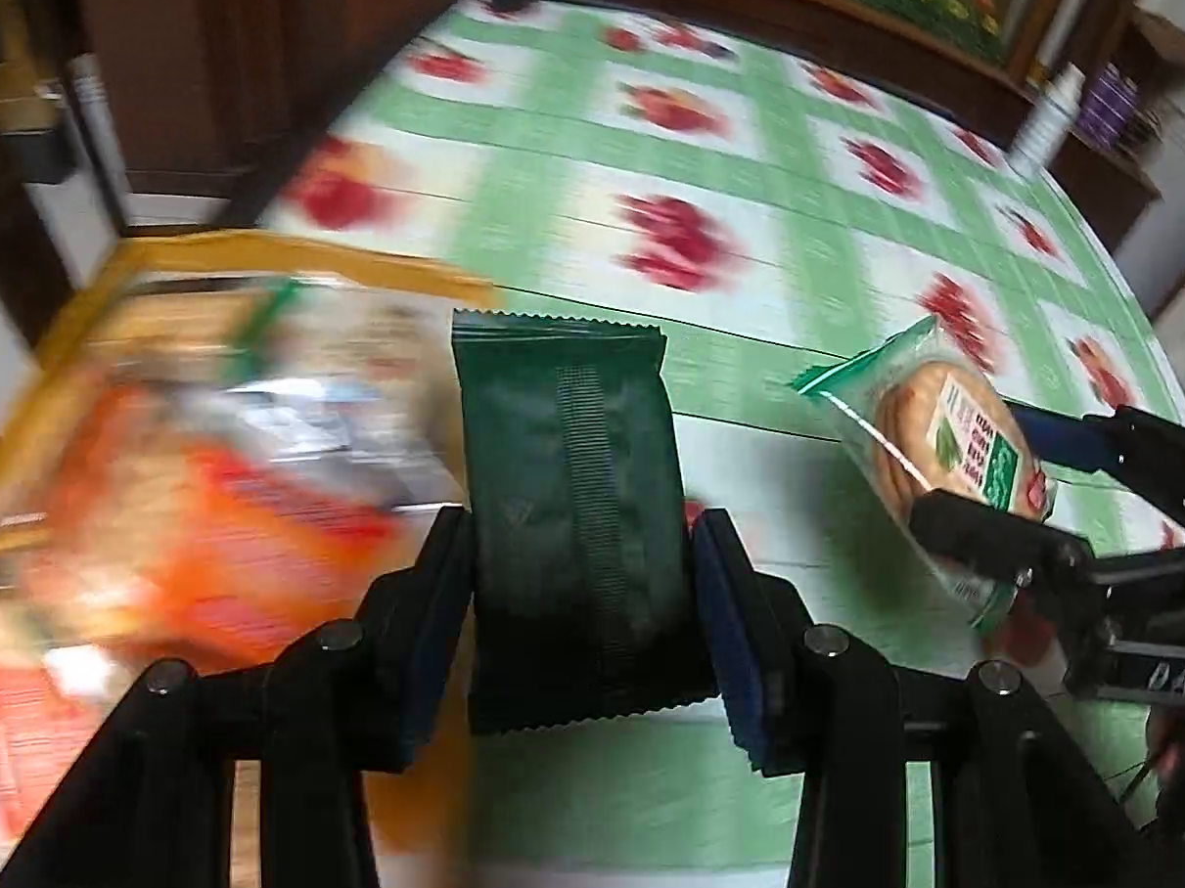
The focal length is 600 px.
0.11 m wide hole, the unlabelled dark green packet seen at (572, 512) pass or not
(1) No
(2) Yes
2
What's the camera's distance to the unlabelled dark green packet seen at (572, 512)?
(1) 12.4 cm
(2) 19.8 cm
1
